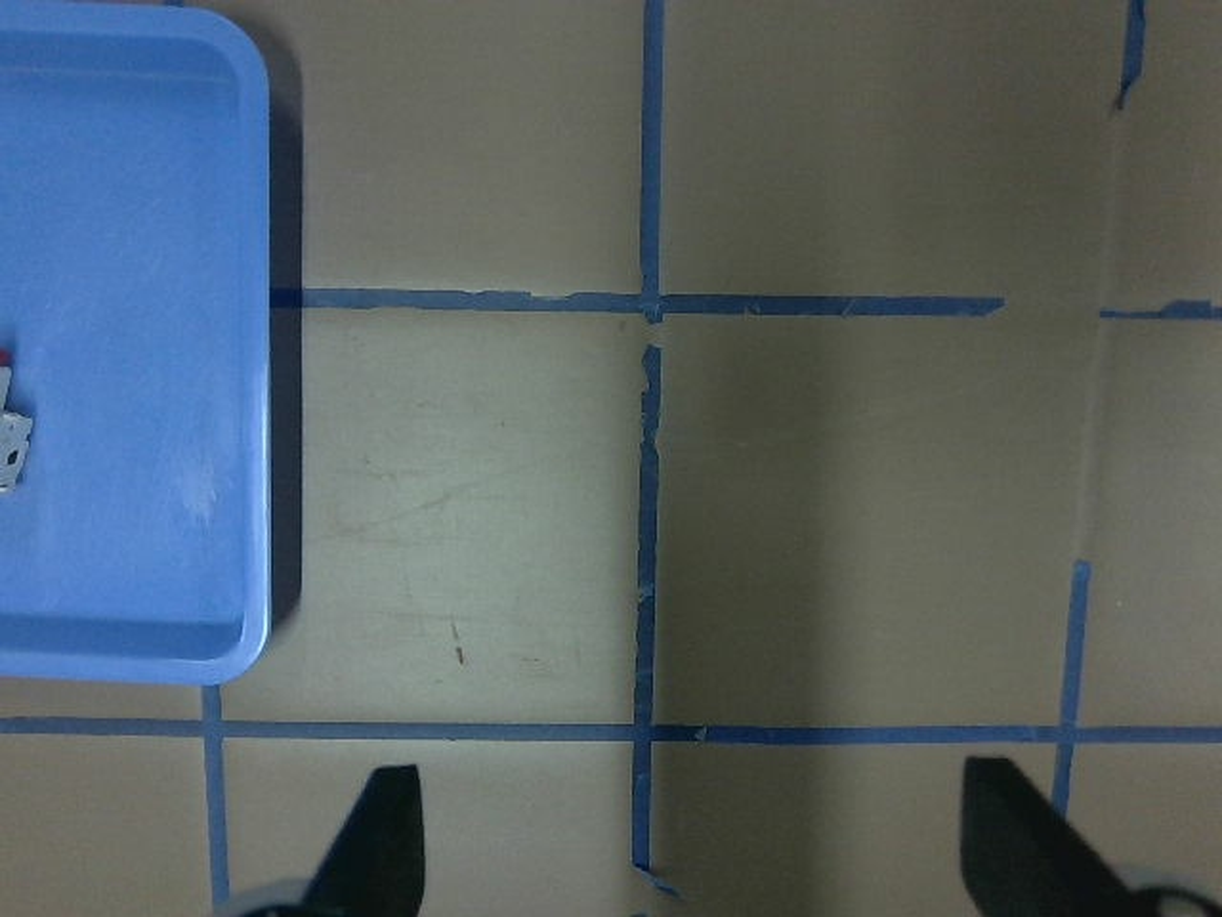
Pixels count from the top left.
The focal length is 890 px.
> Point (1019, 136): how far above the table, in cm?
approx. 0.0 cm
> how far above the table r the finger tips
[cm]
approx. 31.8 cm
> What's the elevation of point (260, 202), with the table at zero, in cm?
approx. 2.7 cm
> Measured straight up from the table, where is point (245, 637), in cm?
approx. 3.0 cm
